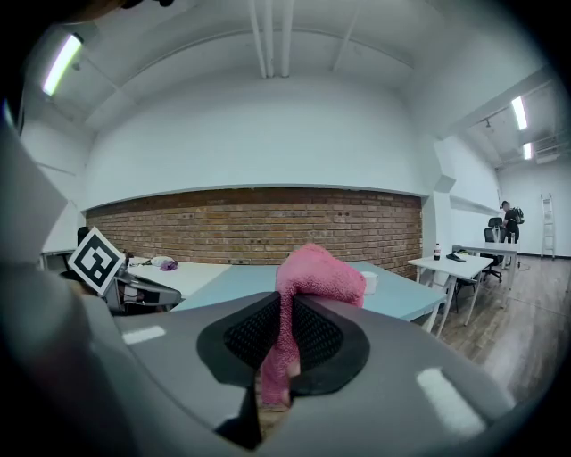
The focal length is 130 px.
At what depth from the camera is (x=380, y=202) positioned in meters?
1.154

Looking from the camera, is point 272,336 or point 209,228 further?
point 209,228

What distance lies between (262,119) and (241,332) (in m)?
1.402

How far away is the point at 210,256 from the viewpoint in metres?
1.095

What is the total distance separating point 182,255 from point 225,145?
1.088 m

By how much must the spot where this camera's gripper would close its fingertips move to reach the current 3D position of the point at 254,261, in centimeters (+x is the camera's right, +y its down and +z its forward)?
(-27.4, 23.3, 100.1)

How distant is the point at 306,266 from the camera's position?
10.3 cm

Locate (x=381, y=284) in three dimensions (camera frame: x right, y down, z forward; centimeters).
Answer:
(51.3, 31.1, 61.6)

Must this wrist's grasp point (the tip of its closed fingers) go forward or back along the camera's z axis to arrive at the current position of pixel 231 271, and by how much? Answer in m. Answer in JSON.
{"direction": "forward", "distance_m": 0.810}

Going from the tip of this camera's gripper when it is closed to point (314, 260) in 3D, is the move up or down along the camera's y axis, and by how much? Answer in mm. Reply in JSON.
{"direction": "up", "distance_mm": 27}

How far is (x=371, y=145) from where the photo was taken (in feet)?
3.353

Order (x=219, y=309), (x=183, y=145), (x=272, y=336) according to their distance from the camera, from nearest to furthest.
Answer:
(x=219, y=309) < (x=272, y=336) < (x=183, y=145)

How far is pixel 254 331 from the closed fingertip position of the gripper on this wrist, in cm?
4.2

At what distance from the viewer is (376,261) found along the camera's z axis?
3.737 feet

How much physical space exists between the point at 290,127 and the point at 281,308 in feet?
4.266

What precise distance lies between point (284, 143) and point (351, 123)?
70.7 cm

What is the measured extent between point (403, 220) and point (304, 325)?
163.1 centimetres

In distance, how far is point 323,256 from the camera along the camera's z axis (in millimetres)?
108

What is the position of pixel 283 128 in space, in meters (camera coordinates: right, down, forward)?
(-0.037, -0.847, 1.001)

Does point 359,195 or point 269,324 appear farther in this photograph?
point 359,195

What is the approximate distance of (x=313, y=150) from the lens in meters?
1.007

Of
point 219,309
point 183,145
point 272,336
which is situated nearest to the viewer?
point 219,309

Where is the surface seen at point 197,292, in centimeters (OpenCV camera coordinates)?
(-44.9, 32.4, 55.9)

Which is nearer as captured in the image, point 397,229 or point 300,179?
point 300,179

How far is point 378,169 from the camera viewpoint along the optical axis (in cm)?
102.2

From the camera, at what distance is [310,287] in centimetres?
9.6

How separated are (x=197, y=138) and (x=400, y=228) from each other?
2190mm
